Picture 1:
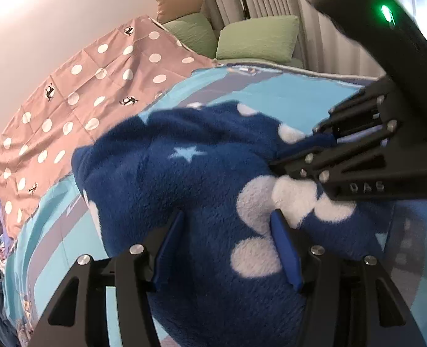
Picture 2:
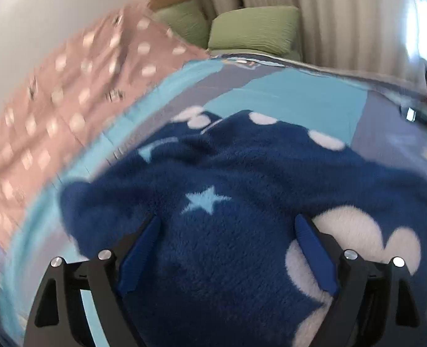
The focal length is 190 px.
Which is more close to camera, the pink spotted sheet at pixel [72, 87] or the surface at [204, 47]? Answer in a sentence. The pink spotted sheet at pixel [72, 87] is nearer.
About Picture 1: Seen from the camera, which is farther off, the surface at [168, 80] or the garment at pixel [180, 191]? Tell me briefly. Farther: the surface at [168, 80]
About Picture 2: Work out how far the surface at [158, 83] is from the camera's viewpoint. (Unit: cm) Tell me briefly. Roughly 68.5 cm.
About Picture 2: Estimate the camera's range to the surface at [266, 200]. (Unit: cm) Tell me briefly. Approximately 11.2 cm.
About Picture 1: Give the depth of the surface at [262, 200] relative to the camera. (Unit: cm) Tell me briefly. 12.2 cm from the camera.
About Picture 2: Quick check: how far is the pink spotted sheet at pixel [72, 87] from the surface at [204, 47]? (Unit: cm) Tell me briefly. Close to 81.9 cm.
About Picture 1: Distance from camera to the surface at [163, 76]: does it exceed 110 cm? no
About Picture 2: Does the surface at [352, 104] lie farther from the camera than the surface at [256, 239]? yes
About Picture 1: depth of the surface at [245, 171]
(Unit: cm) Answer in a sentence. It's roughly 13.8 cm from the lens.
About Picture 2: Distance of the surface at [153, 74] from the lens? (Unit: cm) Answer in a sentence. I'd estimate 74.5 cm.
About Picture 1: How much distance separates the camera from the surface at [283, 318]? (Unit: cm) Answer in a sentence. Its depth is about 7.0 cm.
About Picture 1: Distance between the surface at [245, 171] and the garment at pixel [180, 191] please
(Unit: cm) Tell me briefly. Roughly 4.9 cm.
